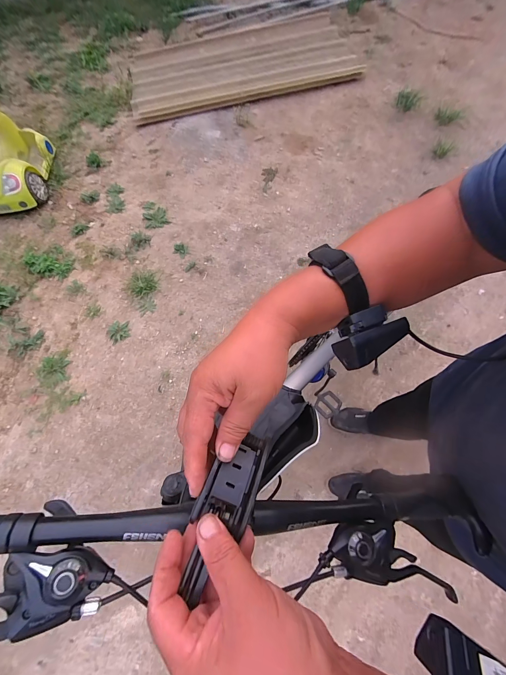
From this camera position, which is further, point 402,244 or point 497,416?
point 497,416

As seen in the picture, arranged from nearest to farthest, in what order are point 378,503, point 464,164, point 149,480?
point 378,503 < point 149,480 < point 464,164

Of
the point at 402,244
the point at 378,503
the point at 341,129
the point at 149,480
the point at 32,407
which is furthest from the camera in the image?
the point at 341,129

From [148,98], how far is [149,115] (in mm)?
206

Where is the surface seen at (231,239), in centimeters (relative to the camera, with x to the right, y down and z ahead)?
(-12.0, -55.2, 159.2)

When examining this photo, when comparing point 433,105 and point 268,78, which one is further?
point 268,78

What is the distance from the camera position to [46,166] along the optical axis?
1.810 meters

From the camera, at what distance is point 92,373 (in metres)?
1.339

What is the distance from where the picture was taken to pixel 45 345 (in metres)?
1.393

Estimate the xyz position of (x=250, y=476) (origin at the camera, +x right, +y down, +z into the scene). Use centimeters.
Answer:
(-0.2, 11.9, 24.2)

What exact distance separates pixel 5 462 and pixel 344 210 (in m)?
2.037

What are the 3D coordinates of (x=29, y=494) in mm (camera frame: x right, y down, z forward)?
(-909, 637, 1146)

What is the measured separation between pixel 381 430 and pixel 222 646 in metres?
1.085

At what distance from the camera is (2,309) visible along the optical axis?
4.693 ft

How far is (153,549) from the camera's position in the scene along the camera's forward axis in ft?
3.492

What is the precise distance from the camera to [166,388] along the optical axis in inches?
51.15

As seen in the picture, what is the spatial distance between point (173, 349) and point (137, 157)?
144.1 centimetres

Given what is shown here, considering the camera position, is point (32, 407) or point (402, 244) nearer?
point (402, 244)

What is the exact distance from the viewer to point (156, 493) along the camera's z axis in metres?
1.134

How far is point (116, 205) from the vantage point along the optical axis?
1740 millimetres

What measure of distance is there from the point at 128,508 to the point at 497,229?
4.455 feet

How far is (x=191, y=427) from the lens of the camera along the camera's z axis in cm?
22.0

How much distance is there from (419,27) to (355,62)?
0.487 metres
